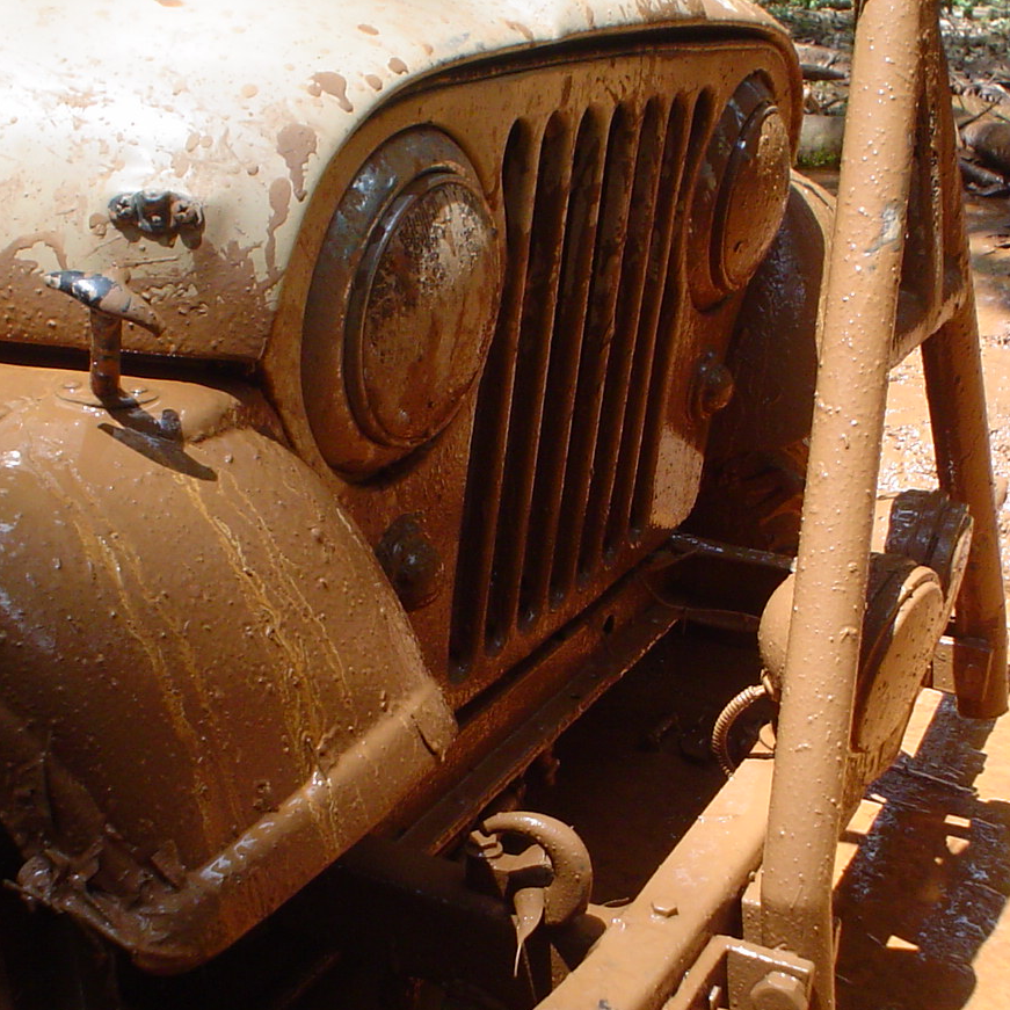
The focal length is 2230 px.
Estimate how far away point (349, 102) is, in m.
1.202
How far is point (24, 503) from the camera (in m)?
1.089
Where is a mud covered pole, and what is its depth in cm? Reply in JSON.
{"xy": [844, 493], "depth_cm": 130.4}
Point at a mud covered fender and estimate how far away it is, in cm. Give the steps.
Location: (772, 385)
Endpoints: (742, 544), (806, 177)
Span in pixels = √((806 − 742)² + (544 − 177)²) = 373 px
Actual span ≈ 29.4 cm
Distance = focal length × actual span ÷ span in pixels = 2230 × 29.4 ÷ 373 = 175.8 cm
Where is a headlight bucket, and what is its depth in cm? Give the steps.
Location: (401, 302)
Endpoints: (360, 476), (438, 131)
Span in pixels = √((438 − 360)² + (476 − 131)²) = 354 px
Actual span ≈ 19.8 cm
Distance = focal length × actual span ÷ span in pixels = 2230 × 19.8 ÷ 354 = 124.7 cm
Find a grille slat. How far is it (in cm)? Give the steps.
Location: (573, 368)
Endpoints: (506, 652), (636, 101)
Span in pixels = √((636 − 506)² + (652 − 101)²) = 566 px
Actual span ≈ 37.7 cm
Distance = focal length × actual span ÷ span in pixels = 2230 × 37.7 ÷ 566 = 148.5 cm
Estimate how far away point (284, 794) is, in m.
1.131
